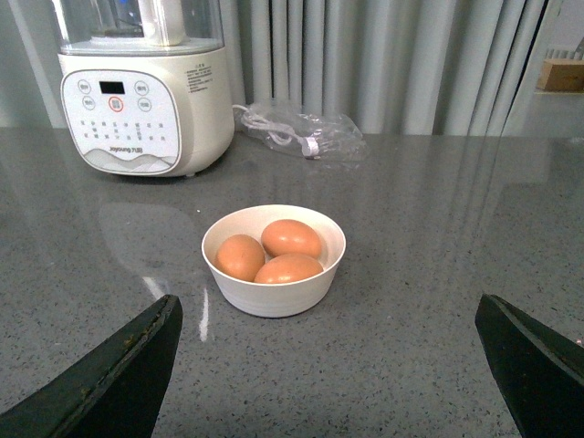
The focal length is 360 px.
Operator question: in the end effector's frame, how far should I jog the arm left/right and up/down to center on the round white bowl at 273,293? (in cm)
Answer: left by 2.2 / down by 10.3
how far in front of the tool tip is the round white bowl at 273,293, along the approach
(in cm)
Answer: 12.4
